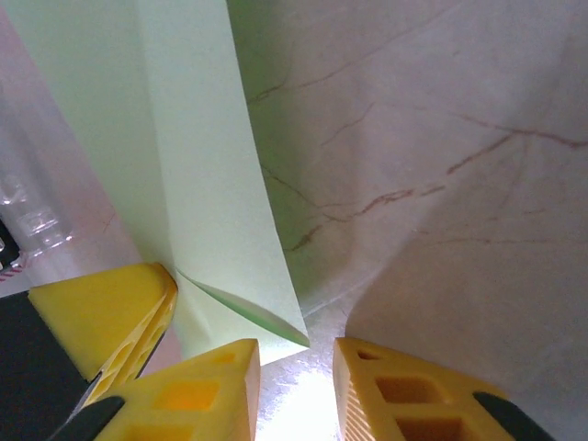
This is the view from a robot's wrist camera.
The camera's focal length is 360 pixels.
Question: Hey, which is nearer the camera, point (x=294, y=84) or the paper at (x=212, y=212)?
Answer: point (x=294, y=84)

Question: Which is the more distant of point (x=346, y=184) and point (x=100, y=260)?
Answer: point (x=100, y=260)

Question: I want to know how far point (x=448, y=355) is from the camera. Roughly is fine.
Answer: about 3 inches

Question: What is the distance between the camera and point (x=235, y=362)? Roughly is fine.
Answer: about 3 inches

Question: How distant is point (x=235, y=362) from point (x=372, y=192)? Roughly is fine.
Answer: about 2 inches

